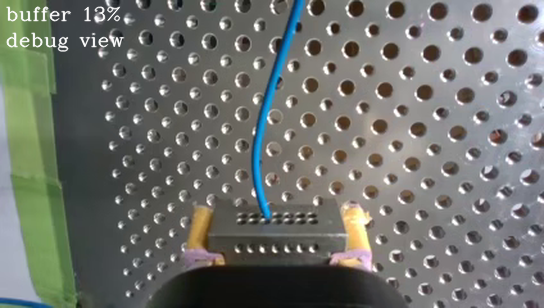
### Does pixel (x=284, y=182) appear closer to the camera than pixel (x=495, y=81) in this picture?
nope

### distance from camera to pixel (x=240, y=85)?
approximately 8.8 in

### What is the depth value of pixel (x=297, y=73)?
approximately 8.3 in

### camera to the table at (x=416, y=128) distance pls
approximately 8.4 in

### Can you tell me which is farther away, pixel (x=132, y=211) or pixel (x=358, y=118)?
pixel (x=132, y=211)

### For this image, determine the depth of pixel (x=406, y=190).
approximately 8.9 in

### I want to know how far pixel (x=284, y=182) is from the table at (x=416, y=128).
approximately 3.2 in

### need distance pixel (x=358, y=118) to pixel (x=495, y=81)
approximately 2.7 in

